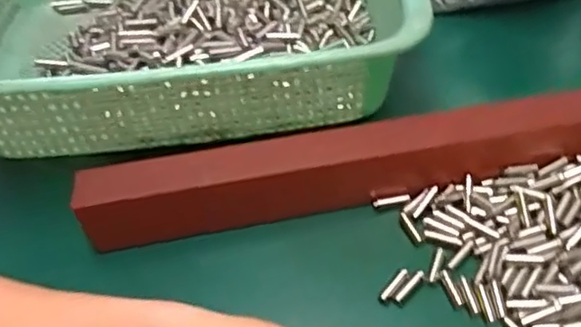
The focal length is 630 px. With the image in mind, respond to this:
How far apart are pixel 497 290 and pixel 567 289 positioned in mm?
34

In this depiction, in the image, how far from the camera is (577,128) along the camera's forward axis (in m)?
0.34

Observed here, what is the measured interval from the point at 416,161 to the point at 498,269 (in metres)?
0.07

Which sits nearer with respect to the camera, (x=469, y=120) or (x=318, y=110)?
(x=469, y=120)

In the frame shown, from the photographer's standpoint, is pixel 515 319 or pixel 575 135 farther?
pixel 575 135

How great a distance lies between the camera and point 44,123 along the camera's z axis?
0.37m

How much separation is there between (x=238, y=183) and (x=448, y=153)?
0.11m

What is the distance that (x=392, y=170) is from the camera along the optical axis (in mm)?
342

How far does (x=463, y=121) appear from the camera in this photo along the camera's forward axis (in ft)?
1.12

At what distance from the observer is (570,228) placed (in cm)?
32.3

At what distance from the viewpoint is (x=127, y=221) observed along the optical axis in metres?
0.34

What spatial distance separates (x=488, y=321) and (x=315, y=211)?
0.11 m

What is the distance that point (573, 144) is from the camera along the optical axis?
0.34 m

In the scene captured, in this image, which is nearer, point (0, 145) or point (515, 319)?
point (515, 319)

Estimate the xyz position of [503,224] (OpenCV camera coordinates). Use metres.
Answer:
(0.116, 0.033, 0.330)

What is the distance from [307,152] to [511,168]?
0.384 feet

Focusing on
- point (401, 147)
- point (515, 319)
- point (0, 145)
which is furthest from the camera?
point (0, 145)

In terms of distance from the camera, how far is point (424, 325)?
304 millimetres

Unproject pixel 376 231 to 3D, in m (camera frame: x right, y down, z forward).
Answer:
(0.048, 0.038, 0.347)

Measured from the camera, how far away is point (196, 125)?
0.38 metres

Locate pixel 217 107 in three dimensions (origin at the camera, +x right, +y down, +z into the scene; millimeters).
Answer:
(-40, -32, 376)

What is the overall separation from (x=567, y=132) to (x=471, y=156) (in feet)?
0.19

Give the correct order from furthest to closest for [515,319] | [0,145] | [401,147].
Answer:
[0,145] → [401,147] → [515,319]
